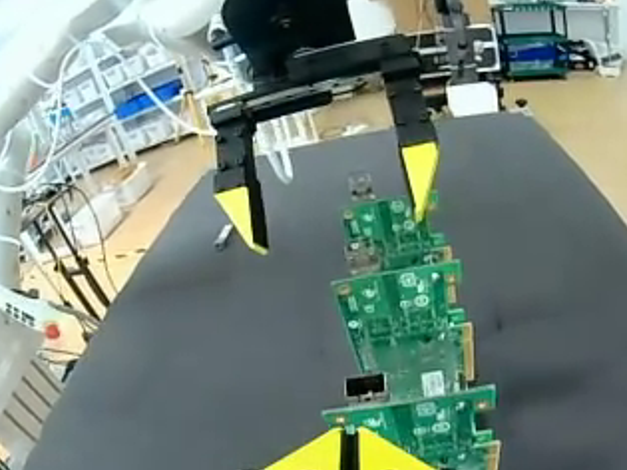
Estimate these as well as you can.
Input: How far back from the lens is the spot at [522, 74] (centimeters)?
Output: Looks like 314.4 cm.
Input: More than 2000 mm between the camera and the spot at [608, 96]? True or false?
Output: True.
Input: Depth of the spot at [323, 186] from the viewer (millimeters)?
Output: Roughly 659 mm from the viewpoint.
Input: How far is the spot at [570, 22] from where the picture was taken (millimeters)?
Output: It's about 3068 mm away.
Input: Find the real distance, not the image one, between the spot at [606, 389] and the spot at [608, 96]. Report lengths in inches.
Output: 129.9 in or so.
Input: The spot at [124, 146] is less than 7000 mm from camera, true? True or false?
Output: True.
